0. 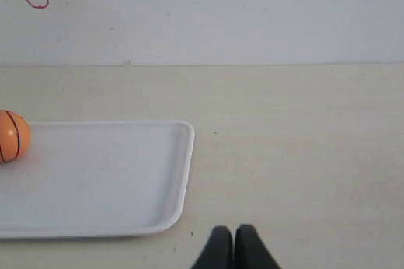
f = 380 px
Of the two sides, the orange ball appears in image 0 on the left.
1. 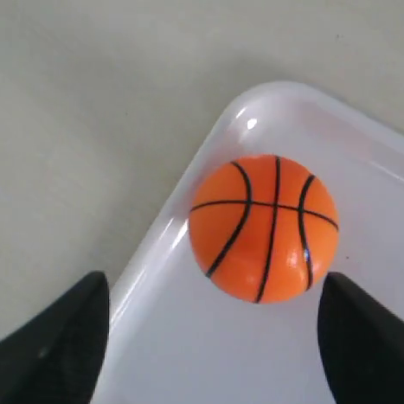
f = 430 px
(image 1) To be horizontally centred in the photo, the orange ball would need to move left.
